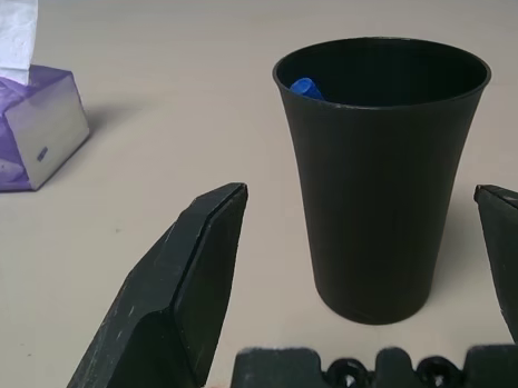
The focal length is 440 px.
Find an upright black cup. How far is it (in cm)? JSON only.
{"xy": [379, 176], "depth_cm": 15.5}
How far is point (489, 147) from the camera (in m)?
0.347
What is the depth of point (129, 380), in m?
0.070
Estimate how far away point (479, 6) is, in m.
0.816
